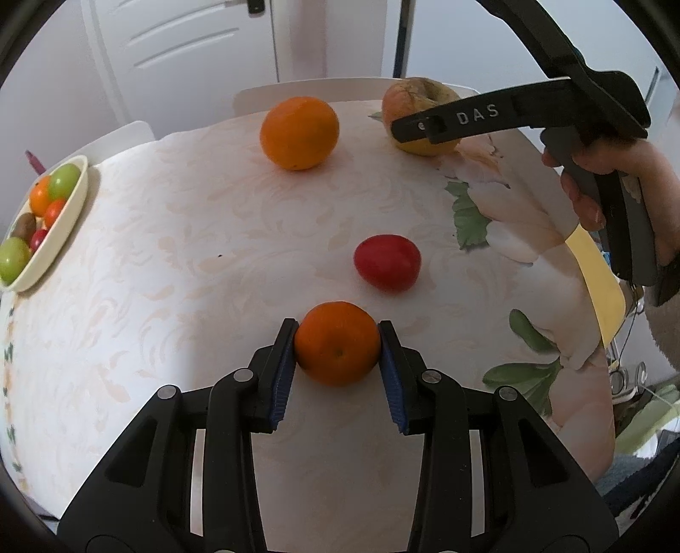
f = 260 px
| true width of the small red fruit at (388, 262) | 0.034 m. |
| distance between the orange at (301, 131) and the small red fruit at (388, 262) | 0.105 m. |
